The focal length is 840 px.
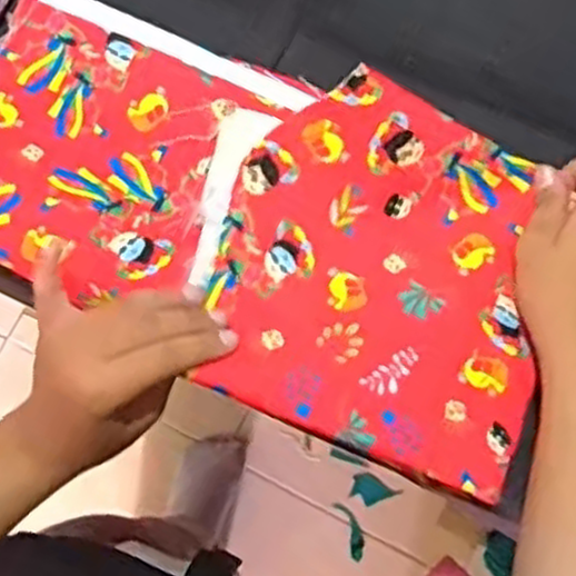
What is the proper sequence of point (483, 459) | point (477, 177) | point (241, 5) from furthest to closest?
point (241, 5) → point (477, 177) → point (483, 459)

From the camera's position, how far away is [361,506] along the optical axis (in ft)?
4.447

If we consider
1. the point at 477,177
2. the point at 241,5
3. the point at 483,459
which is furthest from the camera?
the point at 241,5

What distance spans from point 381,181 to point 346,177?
0.068 feet

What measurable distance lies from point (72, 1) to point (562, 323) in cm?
34.2

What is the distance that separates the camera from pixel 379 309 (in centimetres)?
46.0

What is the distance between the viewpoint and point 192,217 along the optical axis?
48.5cm

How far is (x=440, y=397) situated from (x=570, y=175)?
5.95 inches

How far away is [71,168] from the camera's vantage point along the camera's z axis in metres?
0.482

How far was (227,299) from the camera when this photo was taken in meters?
0.461

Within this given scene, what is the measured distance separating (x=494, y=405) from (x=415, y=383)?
46mm

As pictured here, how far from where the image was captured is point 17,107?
491 millimetres

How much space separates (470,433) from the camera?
451 millimetres

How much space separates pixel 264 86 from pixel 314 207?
0.287 feet

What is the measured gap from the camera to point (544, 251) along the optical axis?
18.28 inches

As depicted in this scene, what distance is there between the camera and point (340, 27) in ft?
1.912

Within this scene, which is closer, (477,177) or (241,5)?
(477,177)

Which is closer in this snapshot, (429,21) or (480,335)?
(480,335)

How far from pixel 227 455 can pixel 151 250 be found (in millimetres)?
917

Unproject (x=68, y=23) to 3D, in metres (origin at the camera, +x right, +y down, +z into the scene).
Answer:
(-0.135, -0.162, 0.501)

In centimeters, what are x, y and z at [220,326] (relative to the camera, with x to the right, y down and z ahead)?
(-3.6, 2.0, 44.7)

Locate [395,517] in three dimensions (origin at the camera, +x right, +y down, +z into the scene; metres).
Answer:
(0.165, 0.355, 1.353)
